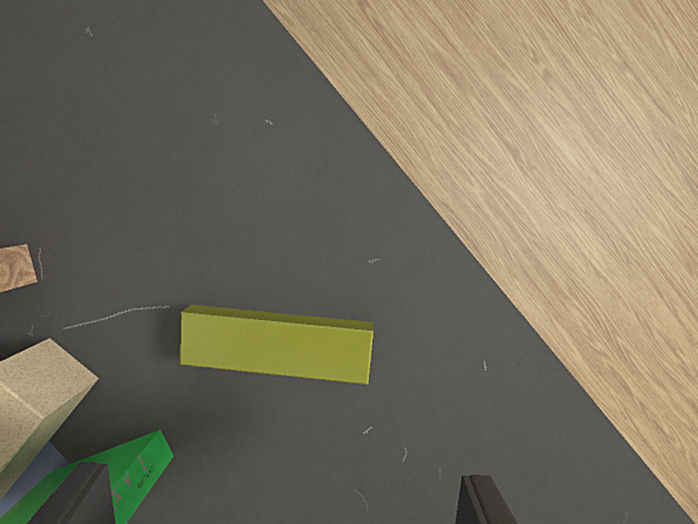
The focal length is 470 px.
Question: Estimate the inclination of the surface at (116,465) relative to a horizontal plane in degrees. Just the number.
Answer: 90

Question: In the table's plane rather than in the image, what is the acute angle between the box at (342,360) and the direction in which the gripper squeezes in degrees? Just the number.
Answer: 3

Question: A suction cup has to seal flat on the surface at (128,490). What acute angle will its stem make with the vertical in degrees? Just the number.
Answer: 90

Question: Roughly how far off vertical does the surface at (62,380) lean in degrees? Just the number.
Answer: 0

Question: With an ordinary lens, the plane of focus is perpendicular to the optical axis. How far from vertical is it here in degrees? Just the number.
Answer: 81

